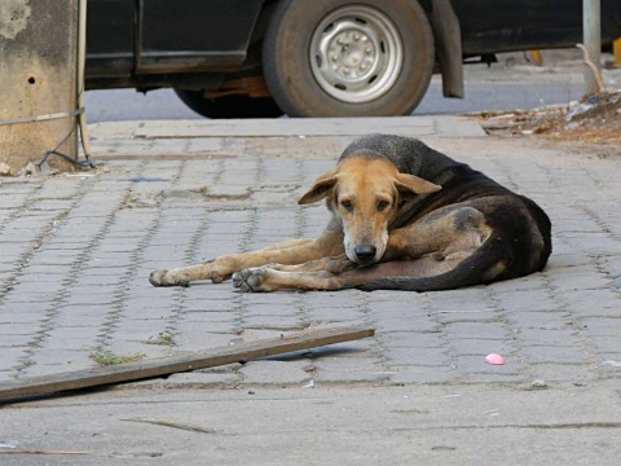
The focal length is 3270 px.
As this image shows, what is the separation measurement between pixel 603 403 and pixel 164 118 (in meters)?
20.3

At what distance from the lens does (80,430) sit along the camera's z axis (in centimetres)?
951

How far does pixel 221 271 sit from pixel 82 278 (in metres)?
0.65

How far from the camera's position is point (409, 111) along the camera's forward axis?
26619 mm

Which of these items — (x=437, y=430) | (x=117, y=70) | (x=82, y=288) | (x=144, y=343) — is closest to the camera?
(x=437, y=430)

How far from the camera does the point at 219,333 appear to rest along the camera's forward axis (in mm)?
12159

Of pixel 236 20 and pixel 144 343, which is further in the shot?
pixel 236 20

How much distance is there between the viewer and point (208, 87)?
2598cm

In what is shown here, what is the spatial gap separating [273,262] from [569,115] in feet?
39.5

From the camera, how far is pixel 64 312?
42.6 feet

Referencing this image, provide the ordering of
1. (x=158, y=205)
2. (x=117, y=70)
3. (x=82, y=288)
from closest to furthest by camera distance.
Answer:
(x=82, y=288)
(x=158, y=205)
(x=117, y=70)

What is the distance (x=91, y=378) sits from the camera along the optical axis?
10475 millimetres

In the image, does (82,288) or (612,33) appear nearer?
(82,288)

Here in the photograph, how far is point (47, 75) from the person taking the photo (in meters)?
20.8

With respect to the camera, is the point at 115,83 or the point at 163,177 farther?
the point at 115,83

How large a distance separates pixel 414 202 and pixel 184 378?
13.3 ft

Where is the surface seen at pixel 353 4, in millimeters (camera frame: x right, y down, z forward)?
(341, -1794, 25686)

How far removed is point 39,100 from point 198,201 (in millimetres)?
2403

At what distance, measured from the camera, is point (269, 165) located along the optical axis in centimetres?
2153

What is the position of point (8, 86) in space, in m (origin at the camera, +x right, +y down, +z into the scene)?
(-1.91, -0.93, 20.66)

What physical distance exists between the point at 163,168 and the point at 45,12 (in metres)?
1.39

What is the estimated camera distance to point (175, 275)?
46.1ft

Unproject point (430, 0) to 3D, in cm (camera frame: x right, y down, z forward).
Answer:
(96, -186, 2623)
